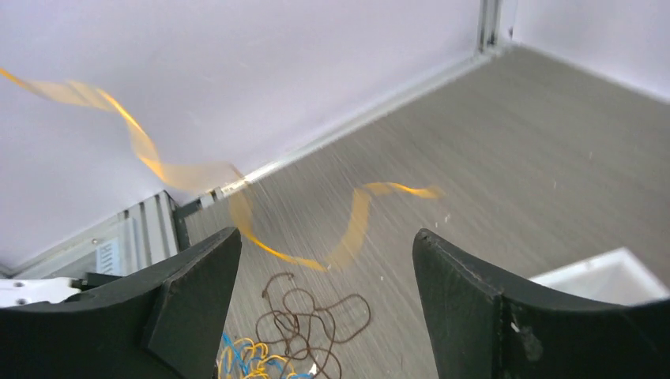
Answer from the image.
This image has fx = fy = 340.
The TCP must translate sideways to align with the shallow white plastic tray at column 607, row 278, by 25 centimetres right.
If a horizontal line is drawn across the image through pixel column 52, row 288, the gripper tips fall above it.
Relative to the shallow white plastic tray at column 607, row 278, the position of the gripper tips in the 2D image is higher.
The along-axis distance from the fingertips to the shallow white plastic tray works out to 5 centimetres.
